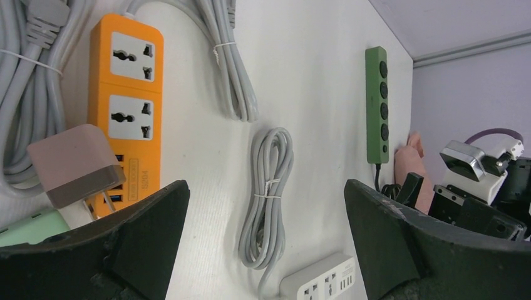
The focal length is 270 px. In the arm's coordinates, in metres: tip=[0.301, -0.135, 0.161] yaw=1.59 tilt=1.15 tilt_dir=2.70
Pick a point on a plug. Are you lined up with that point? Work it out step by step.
Plug: pixel (78, 168)
Where the gripper would land if it went straight down: (154, 180)
Error right in the picture ≈ -0.070 m
Error up in the picture ≈ 0.010 m
Picture right, in the arm's axes = (cos(yaw), sin(yaw)) = (cos(1.59), sin(1.59)) = (-0.019, 1.000)
Picture up, in the arm's axes = (-sin(yaw), cos(yaw)) = (-1.000, -0.019)
Move = error right · picture right + error up · picture up = -0.070 · (-0.019, 1.000) + 0.010 · (-1.000, -0.019) = (-0.009, -0.070) m
Goal = tip + move = (0.301, -0.135) + (-0.009, -0.070) = (0.292, -0.205) m
Distance to move = √((-0.009)² + (-0.070)²) = 0.071 m
Lined up (within 0.02 m)? 0.071 ≥ 0.02, so no
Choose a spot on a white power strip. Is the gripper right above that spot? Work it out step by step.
White power strip: pixel (321, 281)
Where the gripper would land if it went straight down: (154, 180)
Error right in the picture ≈ 0.235 m
Error up in the picture ≈ -0.154 m
Picture right, in the arm's axes = (cos(yaw), sin(yaw)) = (cos(1.59), sin(1.59)) = (-0.019, 1.000)
Picture up, in the arm's axes = (-sin(yaw), cos(yaw)) = (-1.000, -0.019)
Move = error right · picture right + error up · picture up = 0.235 · (-0.019, 1.000) + (-0.154) · (-1.000, -0.019) = (0.150, 0.238) m
Goal = tip + move = (0.301, -0.135) + (0.150, 0.238) = (0.451, 0.103) m
Distance to move = √(0.150² + 0.238²) = 0.281 m
Lined up (within 0.02 m)? 0.281 ≥ 0.02, so no
